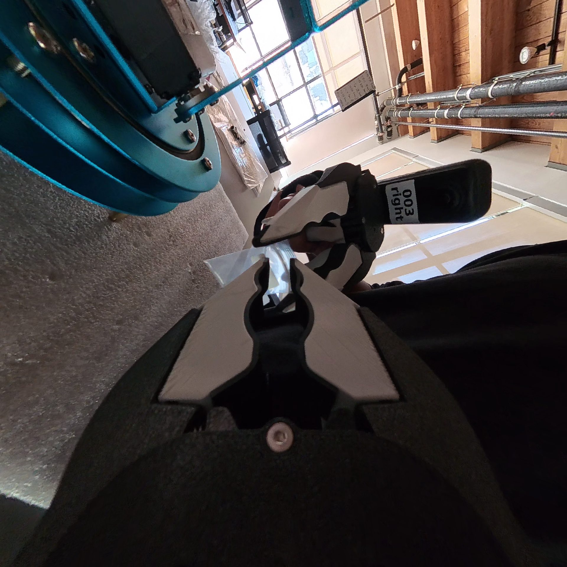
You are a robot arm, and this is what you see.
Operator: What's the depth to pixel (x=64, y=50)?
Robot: It's roughly 0.068 metres from the lens.
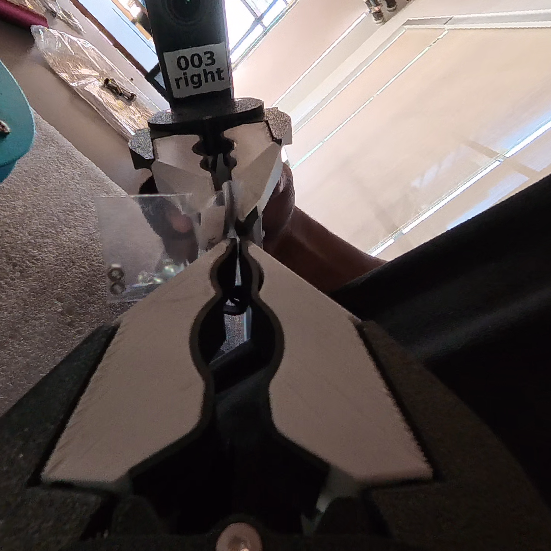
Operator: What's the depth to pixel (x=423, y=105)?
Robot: It's roughly 3.413 metres from the lens.
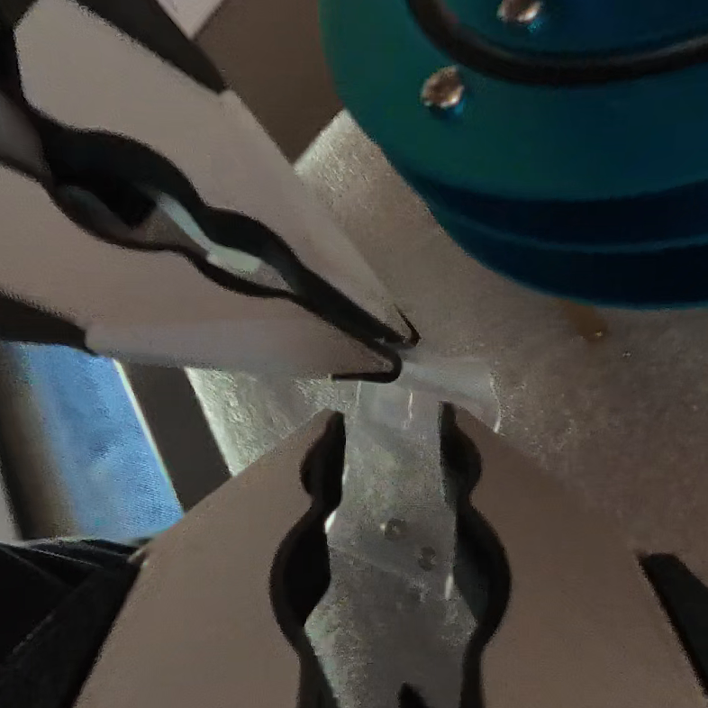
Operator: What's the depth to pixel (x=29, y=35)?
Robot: It's roughly 0.166 metres from the lens.
